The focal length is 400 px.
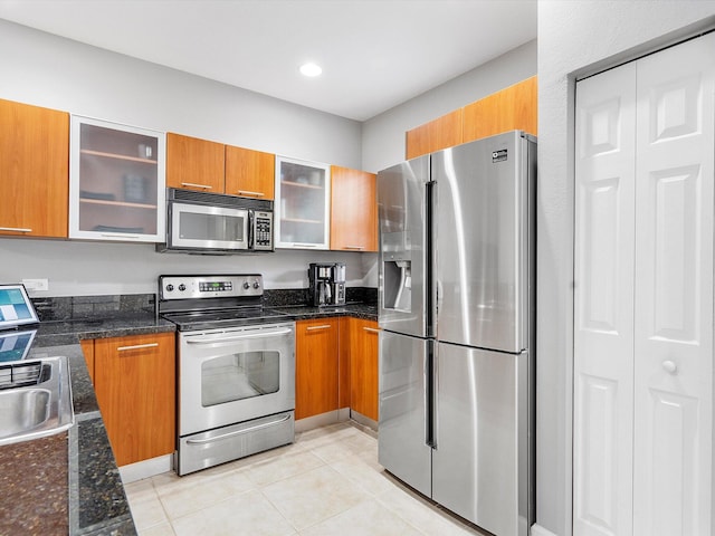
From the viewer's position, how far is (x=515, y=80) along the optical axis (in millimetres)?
2705

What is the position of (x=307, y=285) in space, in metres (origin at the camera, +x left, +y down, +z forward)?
(0.46, 0.16, 3.69)

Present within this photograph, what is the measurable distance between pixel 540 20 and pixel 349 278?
2629 millimetres

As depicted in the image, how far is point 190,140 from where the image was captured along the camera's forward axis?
2.70 meters

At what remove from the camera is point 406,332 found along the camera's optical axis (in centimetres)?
227

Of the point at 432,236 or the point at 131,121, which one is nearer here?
the point at 432,236

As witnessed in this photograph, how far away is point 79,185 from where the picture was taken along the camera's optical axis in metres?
2.34

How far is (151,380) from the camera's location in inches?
92.4

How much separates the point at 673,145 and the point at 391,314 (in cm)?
150

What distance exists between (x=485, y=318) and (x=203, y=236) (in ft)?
6.28

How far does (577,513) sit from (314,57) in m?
3.00

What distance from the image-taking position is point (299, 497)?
87.2 inches

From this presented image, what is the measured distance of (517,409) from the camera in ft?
5.78

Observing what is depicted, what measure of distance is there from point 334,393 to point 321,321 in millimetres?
599

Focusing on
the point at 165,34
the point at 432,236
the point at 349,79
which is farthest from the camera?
the point at 349,79

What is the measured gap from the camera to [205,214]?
2.74m

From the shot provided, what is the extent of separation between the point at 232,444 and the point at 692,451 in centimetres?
234

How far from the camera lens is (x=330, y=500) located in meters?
2.19

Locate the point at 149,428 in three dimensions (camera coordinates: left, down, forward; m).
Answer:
(1.22, 0.94, 2.35)

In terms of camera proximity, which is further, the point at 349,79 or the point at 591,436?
the point at 349,79

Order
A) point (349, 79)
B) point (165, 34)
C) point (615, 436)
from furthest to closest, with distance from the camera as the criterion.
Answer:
point (349, 79)
point (165, 34)
point (615, 436)

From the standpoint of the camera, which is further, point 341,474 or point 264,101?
point 264,101

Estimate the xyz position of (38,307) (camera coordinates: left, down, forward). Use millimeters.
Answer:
(1959, 244, 2469)
